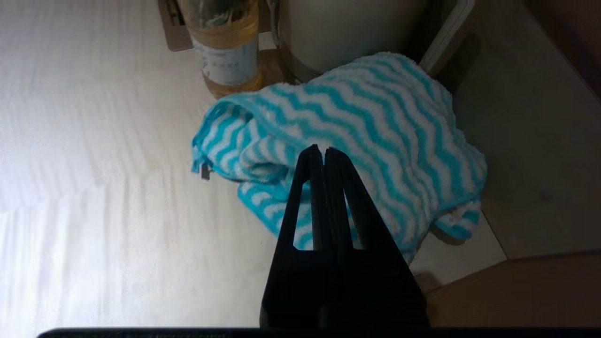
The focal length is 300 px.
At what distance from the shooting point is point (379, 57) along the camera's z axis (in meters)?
0.256

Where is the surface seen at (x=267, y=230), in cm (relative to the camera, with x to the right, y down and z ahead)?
(-3.5, 5.9, 30.1)

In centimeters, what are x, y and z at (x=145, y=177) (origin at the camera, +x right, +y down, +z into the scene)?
(-16.3, 0.7, 31.3)

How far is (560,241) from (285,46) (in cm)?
30.9

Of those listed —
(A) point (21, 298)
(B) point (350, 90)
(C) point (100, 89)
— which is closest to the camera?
(B) point (350, 90)

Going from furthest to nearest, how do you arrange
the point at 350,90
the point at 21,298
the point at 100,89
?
the point at 100,89
the point at 21,298
the point at 350,90

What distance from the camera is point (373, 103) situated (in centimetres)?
21.6

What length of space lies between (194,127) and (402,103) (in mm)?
226

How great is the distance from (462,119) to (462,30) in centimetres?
10.3

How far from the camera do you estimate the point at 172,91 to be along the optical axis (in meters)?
0.352

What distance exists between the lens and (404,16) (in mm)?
257

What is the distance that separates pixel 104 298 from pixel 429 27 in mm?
393

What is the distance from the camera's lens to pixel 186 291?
0.277m

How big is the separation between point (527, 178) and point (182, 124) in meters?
0.343

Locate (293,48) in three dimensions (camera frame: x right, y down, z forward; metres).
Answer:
(-0.009, -0.126, 0.309)

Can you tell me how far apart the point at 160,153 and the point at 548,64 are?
351 mm

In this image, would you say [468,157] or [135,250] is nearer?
[468,157]

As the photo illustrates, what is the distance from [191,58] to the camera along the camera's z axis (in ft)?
1.216

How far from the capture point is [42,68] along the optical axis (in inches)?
13.84

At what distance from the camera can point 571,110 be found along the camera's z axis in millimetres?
210

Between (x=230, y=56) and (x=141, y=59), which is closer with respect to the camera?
(x=230, y=56)

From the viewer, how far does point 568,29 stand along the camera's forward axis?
20.8 cm

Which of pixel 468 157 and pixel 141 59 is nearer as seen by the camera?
pixel 468 157
